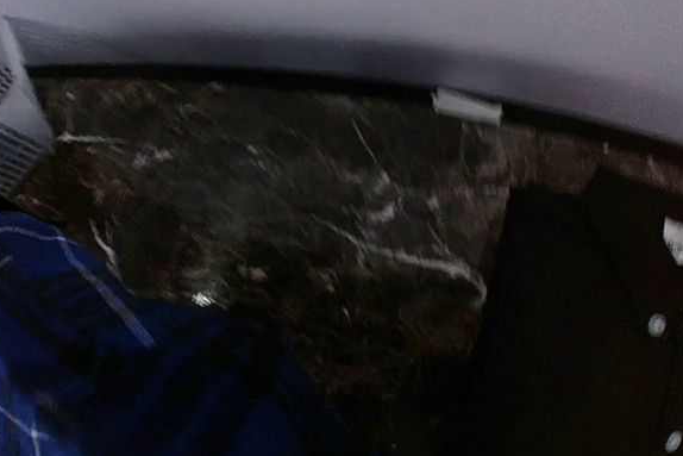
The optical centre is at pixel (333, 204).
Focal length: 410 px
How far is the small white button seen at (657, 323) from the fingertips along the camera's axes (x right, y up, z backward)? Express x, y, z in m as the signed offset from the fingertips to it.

(0.219, -0.028, -0.114)

